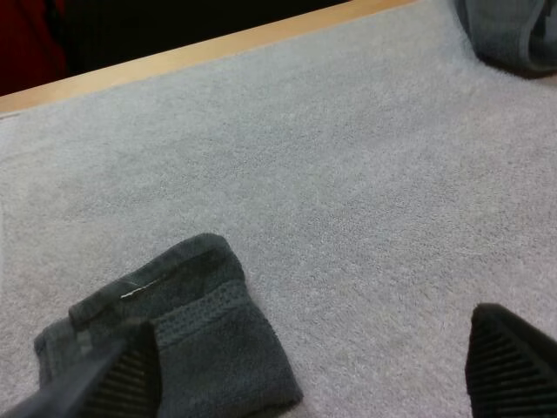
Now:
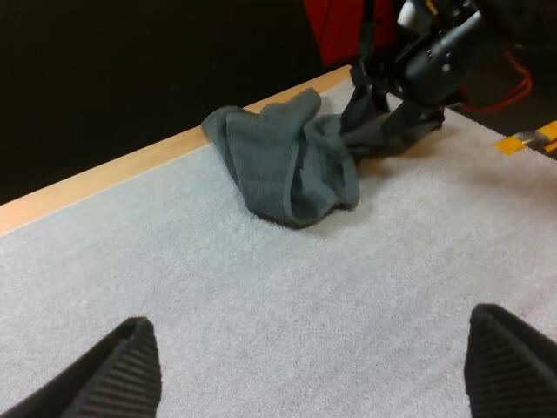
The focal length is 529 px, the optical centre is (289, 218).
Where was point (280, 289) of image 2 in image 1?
[497, 131]
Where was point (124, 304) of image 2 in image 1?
[328, 122]
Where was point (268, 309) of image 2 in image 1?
[478, 147]
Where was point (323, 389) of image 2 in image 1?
[529, 228]
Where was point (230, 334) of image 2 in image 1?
[430, 162]
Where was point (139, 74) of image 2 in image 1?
out of view
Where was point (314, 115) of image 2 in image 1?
out of view
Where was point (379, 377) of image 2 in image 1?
out of view
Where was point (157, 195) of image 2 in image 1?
[376, 35]
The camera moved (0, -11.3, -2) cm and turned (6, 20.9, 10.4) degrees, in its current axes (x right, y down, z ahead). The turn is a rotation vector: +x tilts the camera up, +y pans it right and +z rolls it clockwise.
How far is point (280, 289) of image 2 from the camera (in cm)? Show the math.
Match in image 1: (497, 131)
Lens distortion: small
Without the rotation = (497, 131) rotated by (-6, -20.9, -10.4) degrees = (281, 175)
Disparity in y = 175 - 289 = -114 px
Pixels from centre = 175 - 218 = -43 px
Depth = (focal length × move down - pixels from centre × move ahead) / disparity = (529 × (-11.3) - (-43) × (-2)) / (-114) = (-5977.7 - 86) / (-114) = -6063.7 / (-114) = 53.2 cm
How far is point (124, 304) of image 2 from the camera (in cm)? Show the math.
Match in image 1: (328, 122)
Lens distortion: small
Without the rotation = (328, 122) rotated by (-6, -20.9, -10.4) degrees = (118, 188)
Disparity in y = 188 - 304 = -116 px
Pixels from centre = 188 - 218 = -30 px
Depth = (focal length × move down - pixels from centre × move ahead) / disparity = (529 × (-11.3) - (-30) × (-2)) / (-116) = (-5977.7 - 60) / (-116) = -6037.7 / (-116) = 52.0 cm
